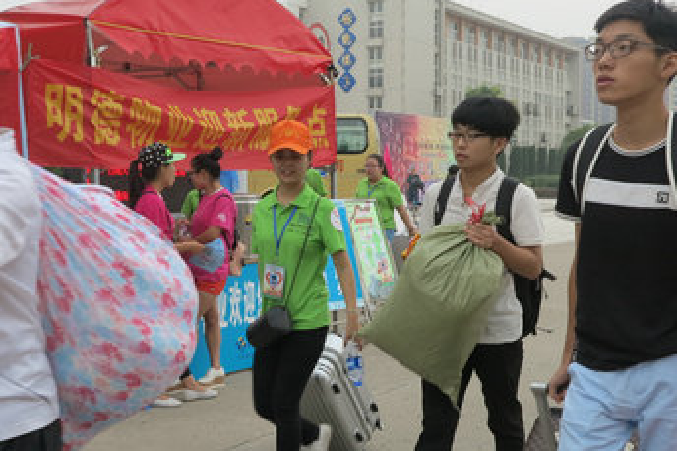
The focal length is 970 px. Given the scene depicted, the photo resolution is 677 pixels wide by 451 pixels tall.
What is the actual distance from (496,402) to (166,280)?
2.11 meters

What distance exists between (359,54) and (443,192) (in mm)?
76188

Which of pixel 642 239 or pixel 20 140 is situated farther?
pixel 20 140

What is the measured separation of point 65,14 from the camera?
7.18 m

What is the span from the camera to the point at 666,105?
2760 mm

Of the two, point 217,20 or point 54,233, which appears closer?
point 54,233

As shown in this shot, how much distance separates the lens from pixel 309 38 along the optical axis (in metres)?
9.05

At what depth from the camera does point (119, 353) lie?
87.9 inches

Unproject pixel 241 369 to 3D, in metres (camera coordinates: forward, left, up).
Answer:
(7.89, 0.80, -1.18)

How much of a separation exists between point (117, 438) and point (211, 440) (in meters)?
0.58

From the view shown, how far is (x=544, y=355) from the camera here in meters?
8.56

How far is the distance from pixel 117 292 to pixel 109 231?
15 centimetres

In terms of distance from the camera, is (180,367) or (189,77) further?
(189,77)

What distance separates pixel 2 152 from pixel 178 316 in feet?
1.83

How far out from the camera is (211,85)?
35.7 feet

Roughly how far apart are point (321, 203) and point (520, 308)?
1.29m

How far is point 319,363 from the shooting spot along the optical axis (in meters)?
5.21

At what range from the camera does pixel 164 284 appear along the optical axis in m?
2.31

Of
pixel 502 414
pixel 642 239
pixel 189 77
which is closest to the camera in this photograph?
pixel 642 239

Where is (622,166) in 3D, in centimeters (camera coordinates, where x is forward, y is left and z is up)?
(269, -79, 16)

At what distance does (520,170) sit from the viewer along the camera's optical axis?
218 feet

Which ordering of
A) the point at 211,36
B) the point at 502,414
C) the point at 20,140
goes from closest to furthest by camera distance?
the point at 502,414
the point at 20,140
the point at 211,36

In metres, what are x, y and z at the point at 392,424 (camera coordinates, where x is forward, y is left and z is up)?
(6.12, -0.35, -1.27)
